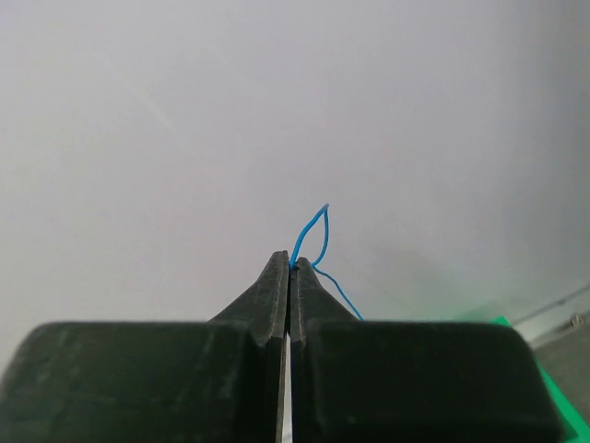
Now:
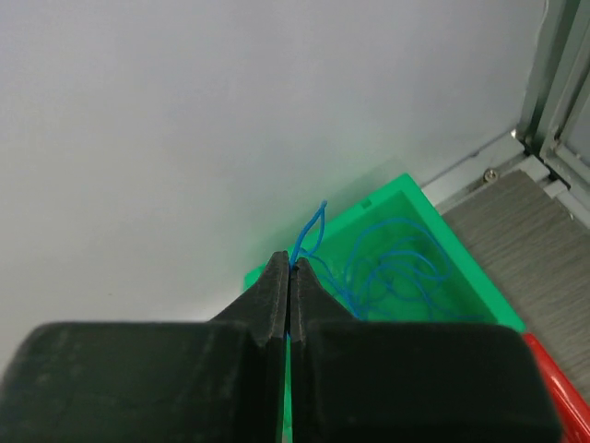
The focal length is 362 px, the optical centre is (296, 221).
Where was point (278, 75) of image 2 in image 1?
[420, 258]
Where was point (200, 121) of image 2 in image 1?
[374, 280]
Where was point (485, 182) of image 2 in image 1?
[571, 325]
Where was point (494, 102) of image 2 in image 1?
[571, 268]
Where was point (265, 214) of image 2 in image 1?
hidden
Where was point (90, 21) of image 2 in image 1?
[343, 242]
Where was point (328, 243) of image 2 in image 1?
hidden
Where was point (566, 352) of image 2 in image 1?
out of view
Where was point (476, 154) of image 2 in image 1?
[562, 302]
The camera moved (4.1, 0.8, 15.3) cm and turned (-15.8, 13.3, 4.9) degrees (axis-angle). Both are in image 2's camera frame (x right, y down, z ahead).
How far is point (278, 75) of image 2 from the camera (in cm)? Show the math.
Same point in image 1: (420, 258)
Lens distortion: small
With the camera's turn undone = (420, 258) rotated by (15.8, -13.3, -4.9) degrees = (331, 151)
Disparity in y = 151 − 75 = 76 px
Pixels from centre = 151 − 221 = -70 px
Depth = (focal length × move down − pixels from centre × move ahead) / disparity = (362 × 0.8 − (-70) × 15.3) / 76 = (289.6 − (-1071)) / 76 = 1360.6 / 76 = 17.9 cm
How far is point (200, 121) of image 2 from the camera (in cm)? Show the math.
Same point in image 1: (374, 280)
Lens distortion: small
With the camera's turn undone = (374, 280) rotated by (15.8, -13.3, -4.9) degrees = (289, 176)
Disparity in x = 289 − 200 = 89 px
Pixels from centre = 289 − 296 = -7 px
Depth = (focal length × move right − pixels from centre × move ahead) / disparity = (362 × 4.1 − (-7) × 15.3) / 89 = (1484.2 − (-107.1)) / 89 = 1591.3 / 89 = 17.9 cm
